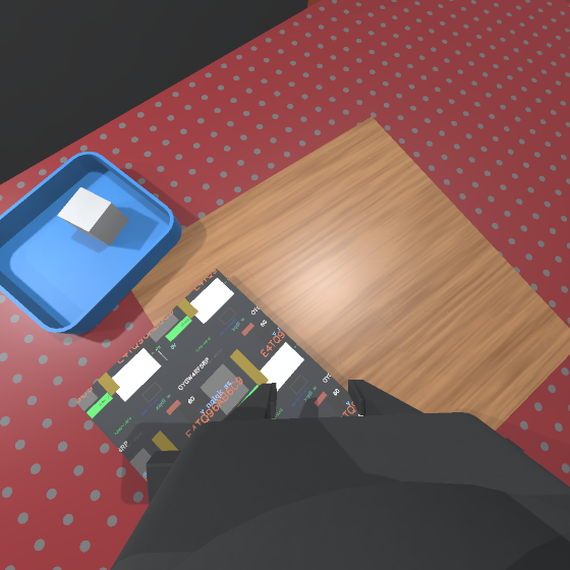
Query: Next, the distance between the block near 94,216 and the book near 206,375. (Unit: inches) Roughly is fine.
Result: The vector from the block near 94,216 to the book near 206,375 has a length of 5 inches.
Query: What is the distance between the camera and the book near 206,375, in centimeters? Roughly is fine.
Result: Along the camera's viewing axis, the book near 206,375 is 18 centimeters out.
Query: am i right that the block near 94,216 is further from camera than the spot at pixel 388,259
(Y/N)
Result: N
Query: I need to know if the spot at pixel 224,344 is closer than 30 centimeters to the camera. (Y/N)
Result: Y
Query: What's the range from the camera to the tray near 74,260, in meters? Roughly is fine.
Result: The depth of the tray near 74,260 is 0.20 meters.
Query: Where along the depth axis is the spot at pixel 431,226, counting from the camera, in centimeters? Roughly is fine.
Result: From the lens, the spot at pixel 431,226 is about 23 centimeters away.
